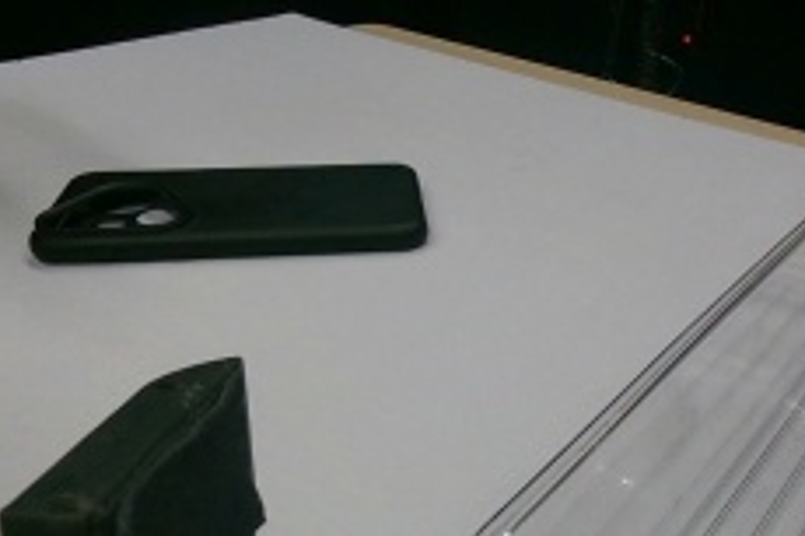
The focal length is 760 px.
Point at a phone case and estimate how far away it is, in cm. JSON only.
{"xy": [246, 208], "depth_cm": 33.6}
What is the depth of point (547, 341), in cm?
27.6
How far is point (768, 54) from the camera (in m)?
1.874
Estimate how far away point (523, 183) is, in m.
0.393
